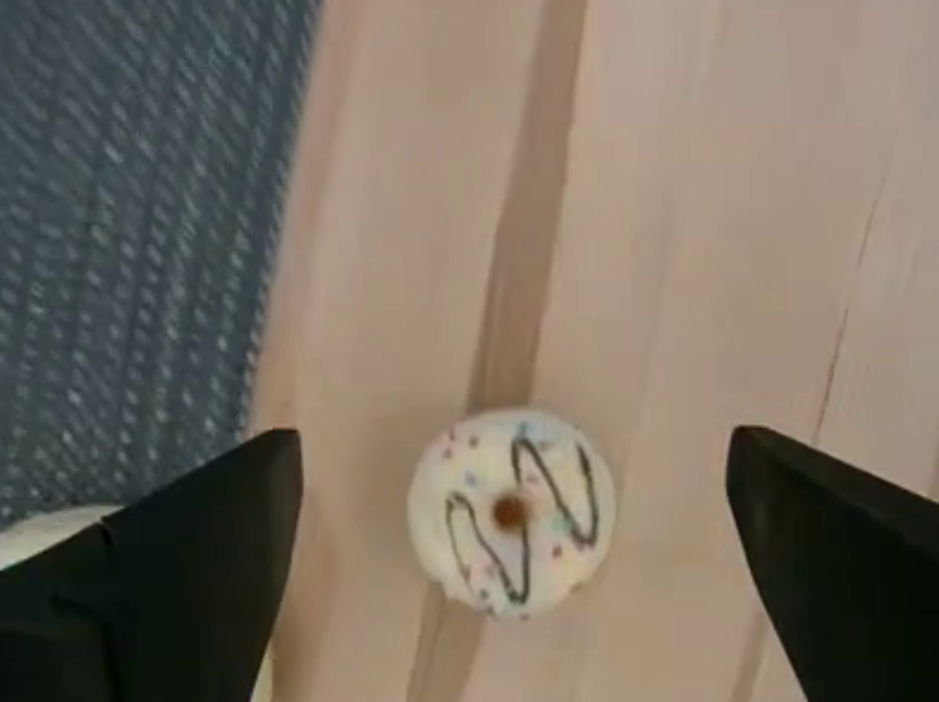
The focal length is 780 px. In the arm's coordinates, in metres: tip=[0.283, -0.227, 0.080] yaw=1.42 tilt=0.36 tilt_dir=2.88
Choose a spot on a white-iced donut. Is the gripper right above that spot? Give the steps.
White-iced donut: at (510, 500)
Where the gripper would land: (481, 414)
Gap right in the image ≈ 0.006 m
Gap up in the image ≈ -0.019 m
Image right, in the arm's axes = (cos(yaw), sin(yaw)) = (cos(1.42), sin(1.42)) = (0.150, 0.989)
Image up, in the arm's axes = (-sin(yaw), cos(yaw)) = (-0.989, 0.150)
Move = gap right × image right + gap up × image up = 0.006 × (0.150, 0.989) + (-0.019) × (-0.989, 0.150) = (0.020, 0.003) m
Goal = tip + move = (0.283, -0.227) + (0.020, 0.003) = (0.303, -0.224) m
Length of the move = √(0.020² + 0.003²) = 0.02022 m
Lined up (within 0.02 m)? 0.02022 ≥ 0.02, so no
